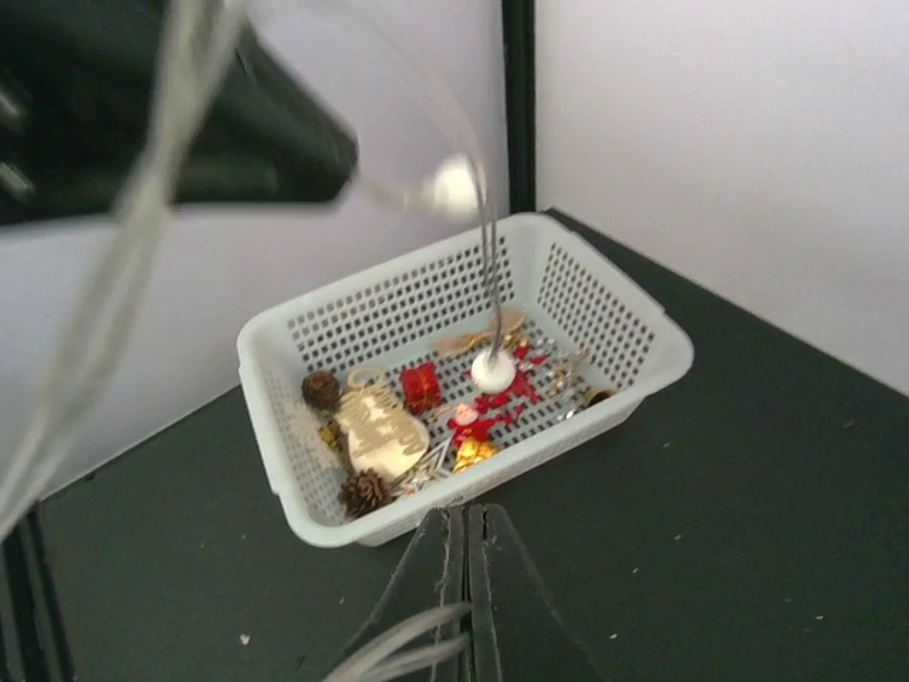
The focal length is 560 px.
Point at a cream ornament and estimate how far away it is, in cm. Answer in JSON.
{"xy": [387, 439], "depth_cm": 51.1}
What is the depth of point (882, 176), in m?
0.444
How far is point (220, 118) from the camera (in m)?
0.105
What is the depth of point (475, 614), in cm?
6.3
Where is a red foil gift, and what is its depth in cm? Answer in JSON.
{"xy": [418, 382], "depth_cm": 54.6}
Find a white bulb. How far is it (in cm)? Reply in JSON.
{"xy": [485, 377], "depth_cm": 56.4}
